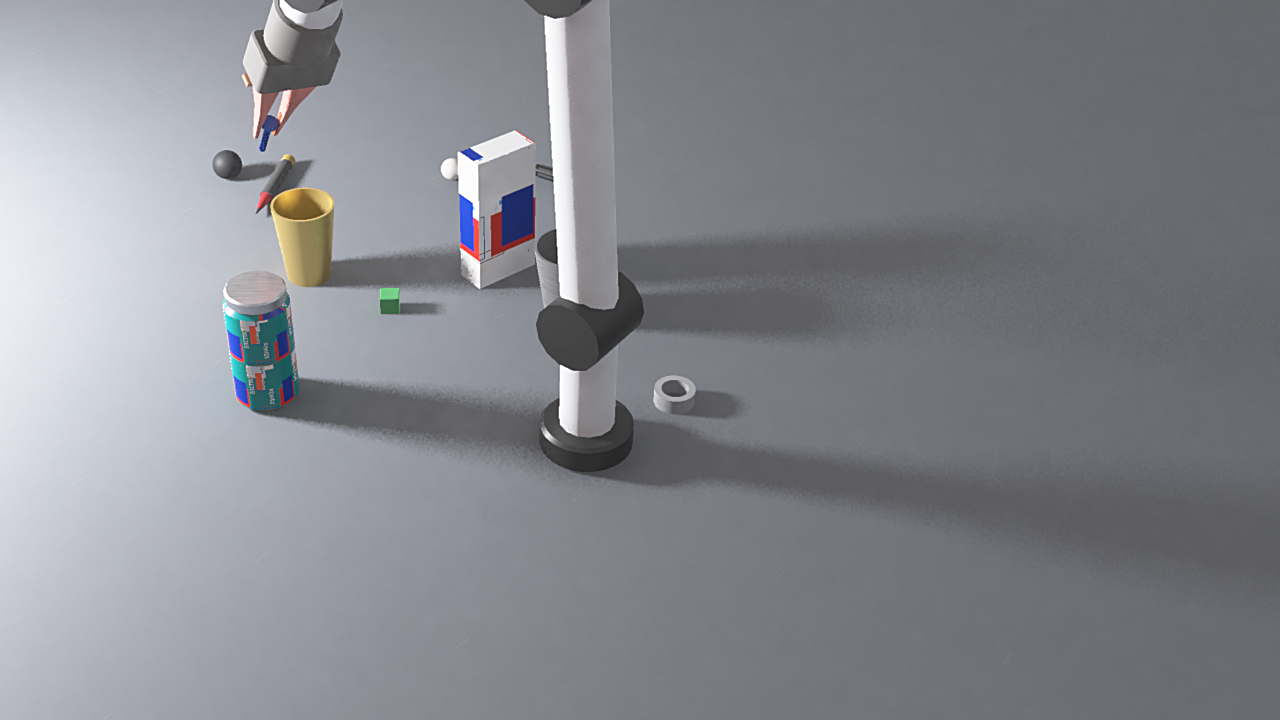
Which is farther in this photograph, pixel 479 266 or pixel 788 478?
pixel 479 266

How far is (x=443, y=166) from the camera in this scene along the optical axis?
2.210 m

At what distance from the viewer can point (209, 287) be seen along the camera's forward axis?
2001mm

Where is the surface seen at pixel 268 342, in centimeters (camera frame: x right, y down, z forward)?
(-40.6, -1.9, 175.6)

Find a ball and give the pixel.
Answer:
[227, 164]

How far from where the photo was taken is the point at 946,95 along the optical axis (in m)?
2.486

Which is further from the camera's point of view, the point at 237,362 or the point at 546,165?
the point at 546,165

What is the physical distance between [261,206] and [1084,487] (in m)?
1.109

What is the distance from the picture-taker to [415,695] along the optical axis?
1.507 meters

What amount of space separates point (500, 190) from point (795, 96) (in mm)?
675

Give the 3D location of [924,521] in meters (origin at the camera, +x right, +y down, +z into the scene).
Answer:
(0.306, 0.174, 1.726)

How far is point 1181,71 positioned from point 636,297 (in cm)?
131.4

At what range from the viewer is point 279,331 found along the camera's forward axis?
1757 millimetres

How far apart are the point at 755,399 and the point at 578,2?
60.6 centimetres

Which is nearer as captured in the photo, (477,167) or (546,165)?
(477,167)

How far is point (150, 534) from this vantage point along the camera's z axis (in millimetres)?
1657

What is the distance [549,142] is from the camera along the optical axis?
231.8 centimetres

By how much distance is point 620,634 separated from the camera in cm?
157.9
